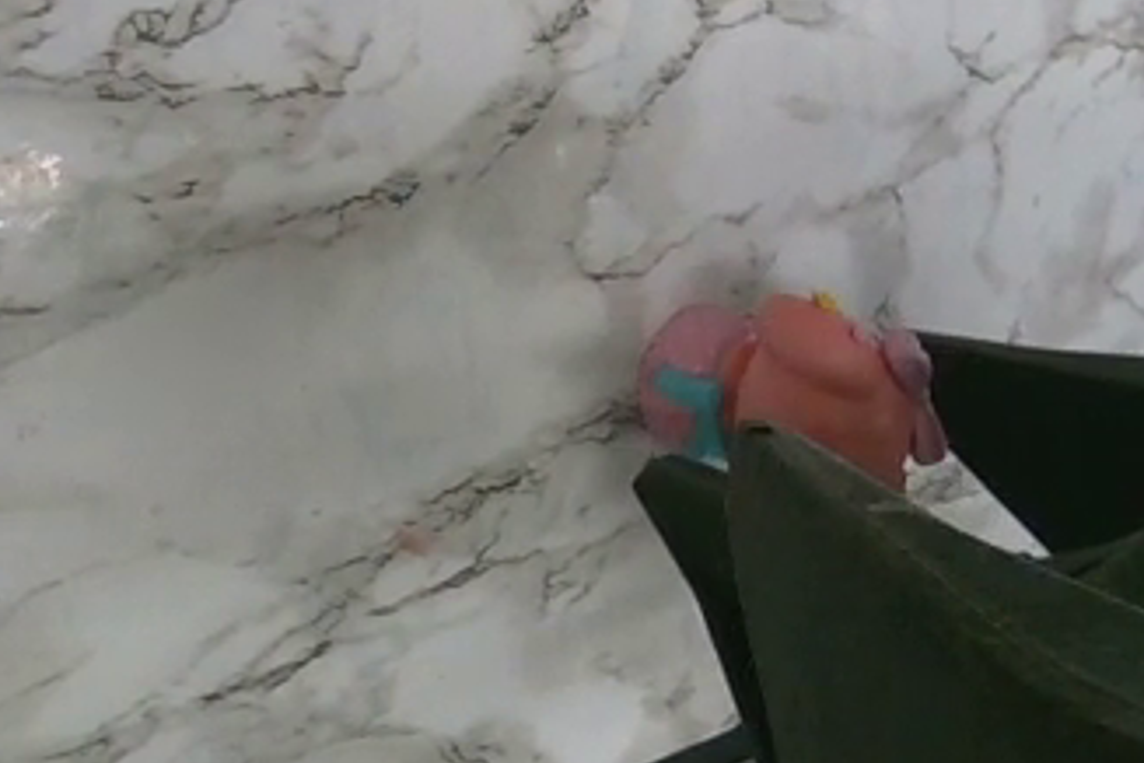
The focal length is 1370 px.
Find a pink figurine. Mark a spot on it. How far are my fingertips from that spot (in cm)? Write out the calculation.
Where the fingertips would meet: at (339, 456), depth ≈ 14.9 cm
Pink figurine: at (795, 369), depth ≈ 28.9 cm
Ahead = object depth − fingertip depth = 28.9 − 14.9 = 14.0 cm
Right of the fingertips ≈ 9.0 cm
Down from the fingertips ≈ -0.1 cm
Total distance = √(ahead² + right² + down²) = √(14.0² + 9.0² + (-0.1)²) = 16.6 cm
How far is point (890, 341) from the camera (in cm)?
30.1
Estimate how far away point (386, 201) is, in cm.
26.3
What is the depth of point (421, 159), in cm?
26.4
